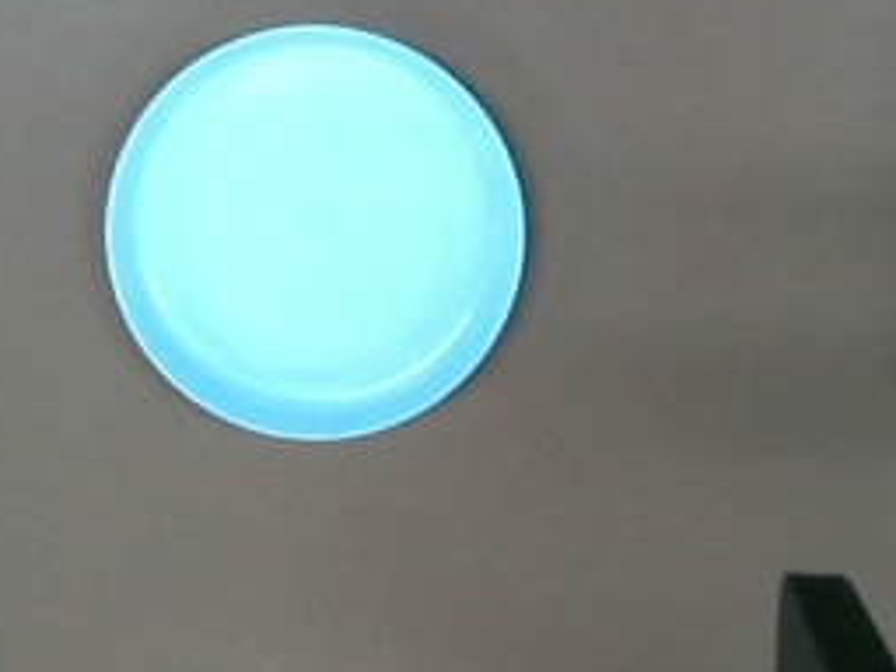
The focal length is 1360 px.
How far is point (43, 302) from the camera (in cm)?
62.0
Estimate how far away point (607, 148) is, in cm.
61.9
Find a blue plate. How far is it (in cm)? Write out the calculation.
Pixel: (316, 236)
Edge pixels: (103, 232), (526, 232)
Span in the image = 526 - 103 = 423 px
Real span ≈ 18.8 cm
Depth = focal length × real span / span in the image = 1360 × 18.8 / 423 = 60.4 cm
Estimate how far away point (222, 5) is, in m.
0.611
